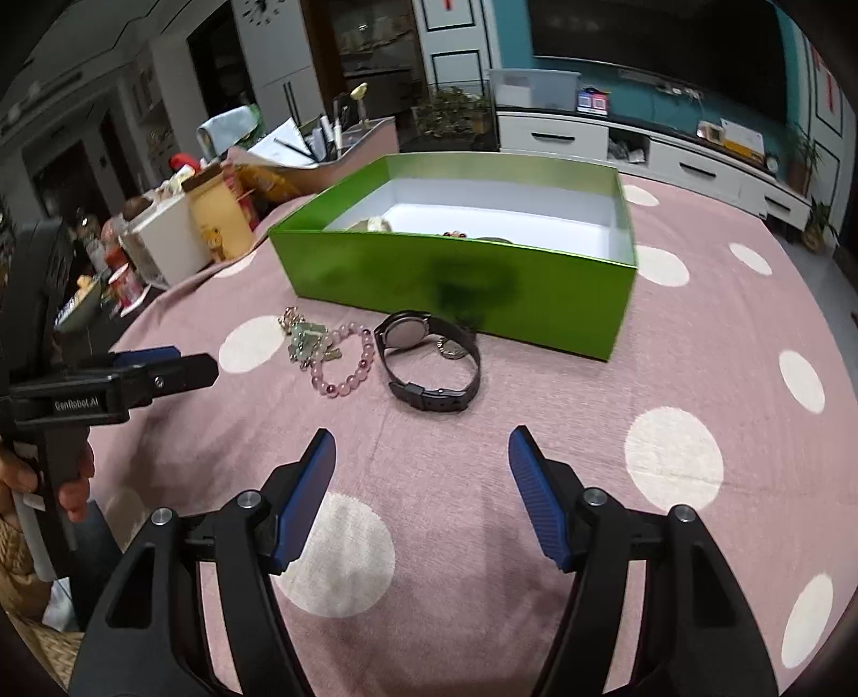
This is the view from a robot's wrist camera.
The green box at x=552, y=298 has a depth from the camera of 7 inches.
To fit around the dark watch at x=403, y=330, the fingers should spread 3 inches.
Along the camera's viewing axis, the dark watch at x=403, y=330 is 8 inches out.
